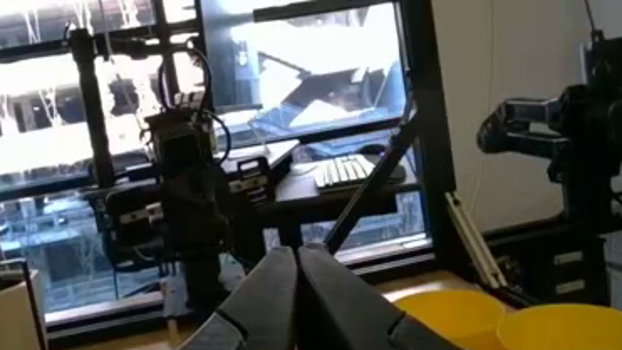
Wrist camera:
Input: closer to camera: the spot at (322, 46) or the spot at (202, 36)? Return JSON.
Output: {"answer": "spot at (202, 36)"}
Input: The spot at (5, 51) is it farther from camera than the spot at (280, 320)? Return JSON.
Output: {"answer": true}
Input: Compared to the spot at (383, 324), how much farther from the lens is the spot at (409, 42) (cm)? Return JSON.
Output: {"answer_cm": 70.5}
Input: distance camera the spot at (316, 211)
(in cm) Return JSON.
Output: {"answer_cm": 117.6}
